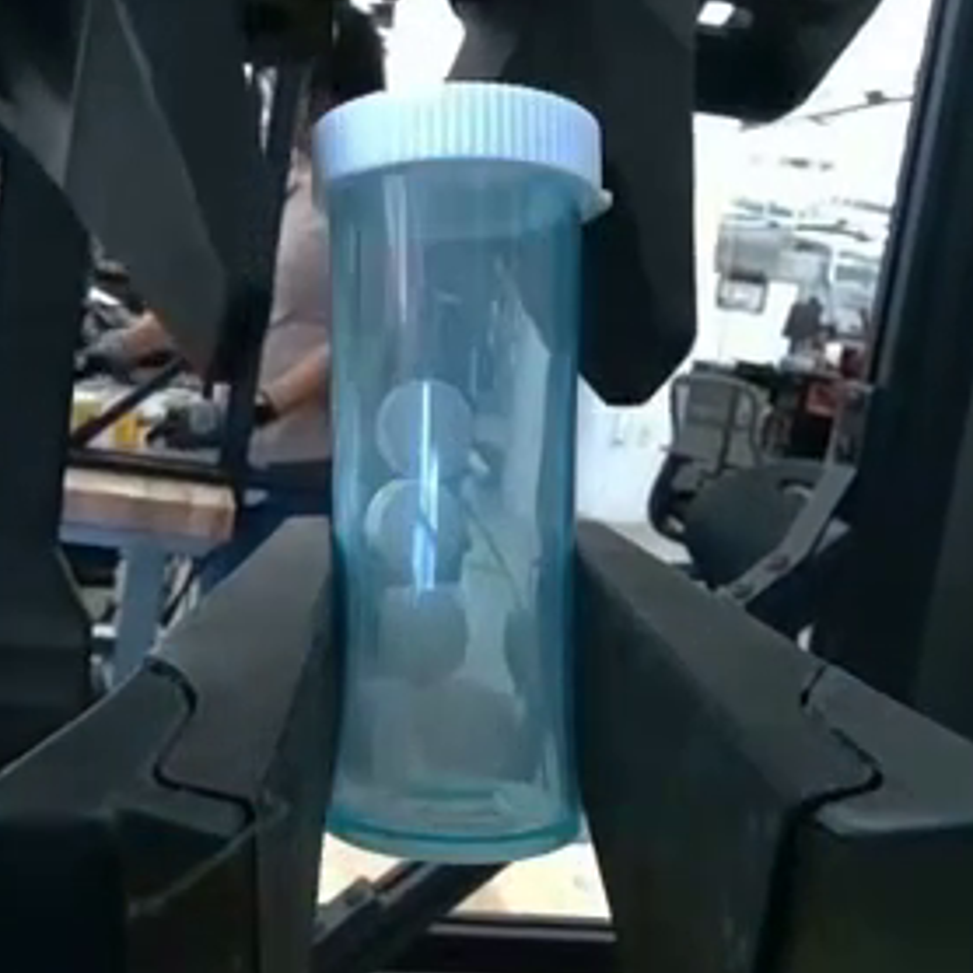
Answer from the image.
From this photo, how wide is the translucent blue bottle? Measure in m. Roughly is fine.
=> around 0.02 m
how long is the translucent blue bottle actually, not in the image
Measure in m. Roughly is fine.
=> around 0.07 m
